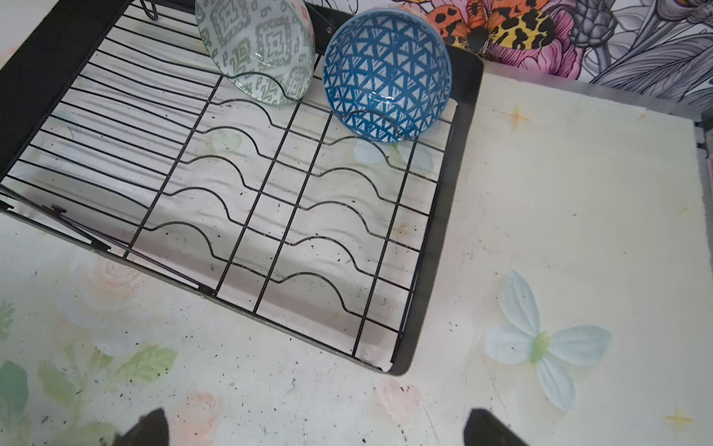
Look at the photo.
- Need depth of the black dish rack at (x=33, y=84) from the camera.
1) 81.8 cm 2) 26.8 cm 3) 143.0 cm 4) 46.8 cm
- 2
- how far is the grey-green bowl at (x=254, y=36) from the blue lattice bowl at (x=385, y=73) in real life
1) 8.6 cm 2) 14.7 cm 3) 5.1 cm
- 2
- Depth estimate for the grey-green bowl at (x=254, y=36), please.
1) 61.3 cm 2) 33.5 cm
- 2
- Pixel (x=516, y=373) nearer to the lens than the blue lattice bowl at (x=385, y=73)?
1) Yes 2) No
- 1
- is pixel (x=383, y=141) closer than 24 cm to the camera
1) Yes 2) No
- 2
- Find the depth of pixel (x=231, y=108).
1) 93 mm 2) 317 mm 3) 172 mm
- 2
